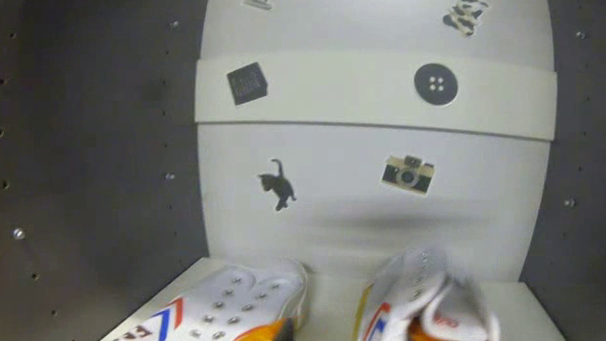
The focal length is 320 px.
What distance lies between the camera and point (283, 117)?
0.281 metres

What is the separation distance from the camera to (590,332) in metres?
0.113

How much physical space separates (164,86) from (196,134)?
71 millimetres

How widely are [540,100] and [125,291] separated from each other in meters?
0.389

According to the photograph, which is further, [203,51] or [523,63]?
[203,51]

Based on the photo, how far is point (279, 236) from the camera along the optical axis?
0.302 m

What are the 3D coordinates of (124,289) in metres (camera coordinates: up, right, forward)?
(-0.099, -0.144, 0.203)

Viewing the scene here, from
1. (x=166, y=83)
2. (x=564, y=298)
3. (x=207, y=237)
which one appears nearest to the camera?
(x=564, y=298)

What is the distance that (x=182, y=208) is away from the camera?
288 millimetres

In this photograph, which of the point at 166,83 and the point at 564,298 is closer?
the point at 564,298

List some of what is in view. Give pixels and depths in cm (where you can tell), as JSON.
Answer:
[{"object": "shelf", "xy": [537, 330], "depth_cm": 16.1}, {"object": "shoe cabinet", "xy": [62, 158]}]

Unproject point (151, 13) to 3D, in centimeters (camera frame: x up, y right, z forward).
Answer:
(15.1, -13.2, 21.2)

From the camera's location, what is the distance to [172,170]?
273 mm

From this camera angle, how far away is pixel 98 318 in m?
0.169

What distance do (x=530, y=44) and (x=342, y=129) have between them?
0.197 meters

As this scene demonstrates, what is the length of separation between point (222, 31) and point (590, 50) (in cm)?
32.4

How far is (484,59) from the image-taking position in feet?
0.739

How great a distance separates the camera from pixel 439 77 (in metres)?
0.239
